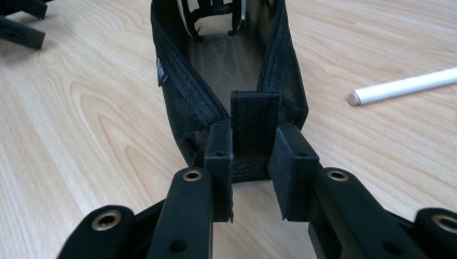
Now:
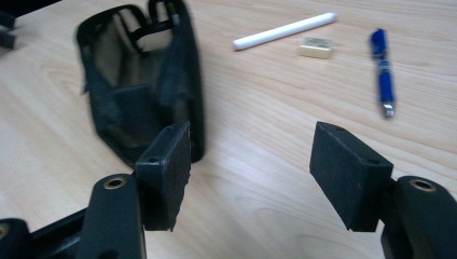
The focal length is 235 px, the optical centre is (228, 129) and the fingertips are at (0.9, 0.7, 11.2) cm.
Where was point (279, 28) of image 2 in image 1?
[421, 77]
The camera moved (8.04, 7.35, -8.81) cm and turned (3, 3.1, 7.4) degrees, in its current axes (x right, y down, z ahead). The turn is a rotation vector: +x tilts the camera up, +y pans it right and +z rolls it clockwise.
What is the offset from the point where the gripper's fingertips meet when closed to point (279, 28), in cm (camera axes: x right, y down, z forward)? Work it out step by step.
In image 1: (421, 77)
Lens distortion: small
Corrected for the turn = (421, 77) rotated by (-3, -3.1, -7.4) degrees = (391, 69)
Parallax in x = 391 - 279 = 112 px
Pixels from centre = 391 - 228 = 163 px
Depth = (focal length · move right - pixels from centre · move ahead) / parallax = (235 · 8.04 - 163 · (-8.81)) / 112 = (1889.4 - (-1436.03)) / 112 = 3325.43 / 112 = 29.7 cm
Right of the camera ≈ 6.6 cm
Down from the camera ≈ -12.8 cm
From the fingertips = (right, down, depth) - fingertips = (6.6, -12.8, 29.7) - (0.9, 0.7, 11.2) = (5.7, -13.5, 18.5) cm
Between the fingers? no
